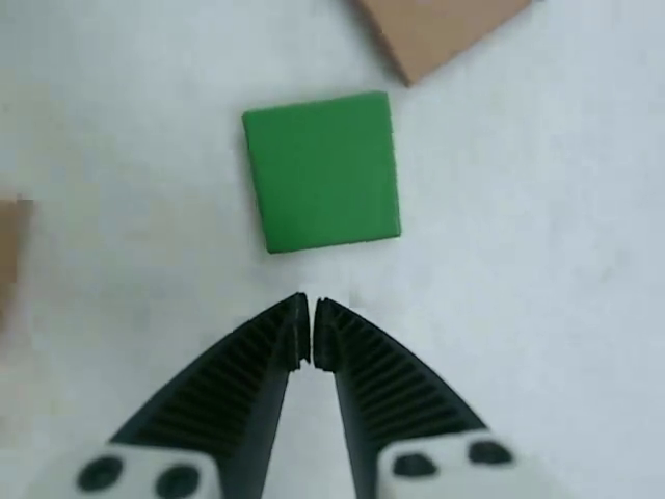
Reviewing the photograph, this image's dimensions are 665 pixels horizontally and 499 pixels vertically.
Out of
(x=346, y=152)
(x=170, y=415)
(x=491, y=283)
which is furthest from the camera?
(x=491, y=283)

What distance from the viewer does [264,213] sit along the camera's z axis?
0.387 feet

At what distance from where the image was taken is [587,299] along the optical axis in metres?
0.14

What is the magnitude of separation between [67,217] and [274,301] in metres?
0.06

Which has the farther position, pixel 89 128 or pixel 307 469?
pixel 307 469

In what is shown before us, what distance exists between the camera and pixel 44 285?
0.13 metres

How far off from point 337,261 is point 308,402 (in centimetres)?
4.7

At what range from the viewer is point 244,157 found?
0.12 metres

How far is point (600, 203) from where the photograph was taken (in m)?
0.13

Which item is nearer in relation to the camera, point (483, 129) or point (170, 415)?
point (170, 415)

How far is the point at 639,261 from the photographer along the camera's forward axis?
0.13 m

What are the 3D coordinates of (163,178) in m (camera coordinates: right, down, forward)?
(-0.049, -0.019, 0.125)

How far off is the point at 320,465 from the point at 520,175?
10.8 centimetres

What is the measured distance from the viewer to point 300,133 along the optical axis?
0.368 feet

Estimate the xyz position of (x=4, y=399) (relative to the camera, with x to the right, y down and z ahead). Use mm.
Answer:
(-105, 46, 144)

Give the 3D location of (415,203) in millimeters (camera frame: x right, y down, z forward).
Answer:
(19, -13, 128)

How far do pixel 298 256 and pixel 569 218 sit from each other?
0.250 ft

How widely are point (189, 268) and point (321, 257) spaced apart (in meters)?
0.04

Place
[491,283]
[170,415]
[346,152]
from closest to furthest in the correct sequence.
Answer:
[170,415]
[346,152]
[491,283]

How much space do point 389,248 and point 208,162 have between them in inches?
2.13

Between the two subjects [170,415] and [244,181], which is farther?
[244,181]

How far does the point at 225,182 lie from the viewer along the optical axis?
0.412 feet

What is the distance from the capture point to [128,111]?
4.73 inches
